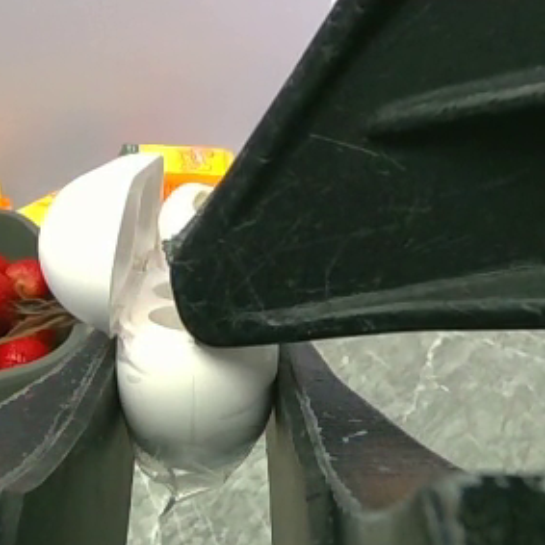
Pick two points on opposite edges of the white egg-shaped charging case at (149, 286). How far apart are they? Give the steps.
Physical size ≈ 4.7 cm
Opposite edges: (92, 172), (236, 460)
Size in pixels = sqrt((236 - 92)^2 + (460 - 172)^2) = 322 px
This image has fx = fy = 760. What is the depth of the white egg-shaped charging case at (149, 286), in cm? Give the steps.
Depth = focal length * physical size / size in pixels = 760 * 4.7 / 322 = 11.1 cm
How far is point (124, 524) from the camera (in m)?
0.12
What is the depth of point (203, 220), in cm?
9.2
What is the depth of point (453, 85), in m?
0.08
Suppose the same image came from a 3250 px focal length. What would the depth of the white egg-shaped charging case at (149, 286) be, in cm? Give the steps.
Depth = focal length * physical size / size in pixels = 3250 * 4.7 / 322 = 47.4 cm
